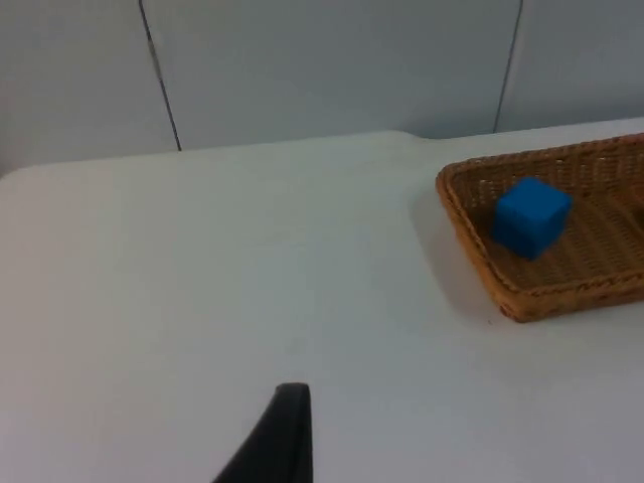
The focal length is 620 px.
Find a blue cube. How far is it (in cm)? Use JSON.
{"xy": [530, 215], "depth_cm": 56.3}
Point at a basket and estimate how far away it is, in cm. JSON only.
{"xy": [524, 292], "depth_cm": 50.7}
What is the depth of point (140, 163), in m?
0.728
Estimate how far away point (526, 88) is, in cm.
75.1
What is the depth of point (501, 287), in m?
0.513
